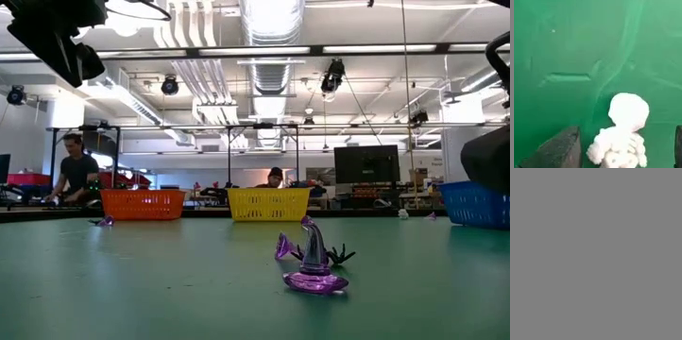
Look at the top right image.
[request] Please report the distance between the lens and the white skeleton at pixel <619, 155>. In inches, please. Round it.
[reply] Somewhere near 4 inches.
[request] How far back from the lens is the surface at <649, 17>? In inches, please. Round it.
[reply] Roughly 5 inches from the viewpoint.
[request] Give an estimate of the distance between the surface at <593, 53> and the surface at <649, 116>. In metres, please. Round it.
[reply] About 0.03 metres, straight-line.
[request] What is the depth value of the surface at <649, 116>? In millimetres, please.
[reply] The depth is 119 millimetres.
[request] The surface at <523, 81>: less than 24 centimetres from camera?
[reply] yes
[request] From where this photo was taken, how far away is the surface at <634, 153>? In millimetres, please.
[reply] The camera is 113 millimetres from the surface at <634, 153>.
